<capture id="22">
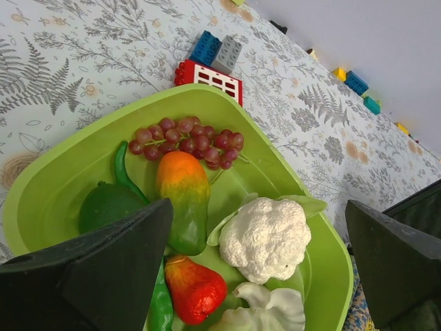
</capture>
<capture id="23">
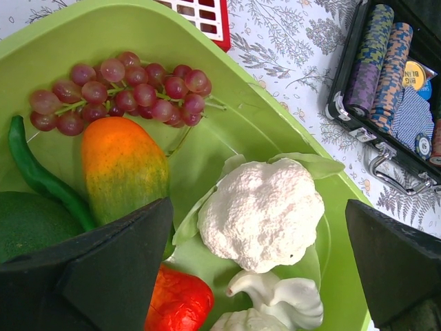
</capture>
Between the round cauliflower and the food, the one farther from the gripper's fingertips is the food.
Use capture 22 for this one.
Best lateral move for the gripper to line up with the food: left.
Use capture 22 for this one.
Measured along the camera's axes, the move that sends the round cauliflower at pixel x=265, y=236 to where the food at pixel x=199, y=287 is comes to 7 centimetres left, 5 centimetres down and 4 centimetres back.
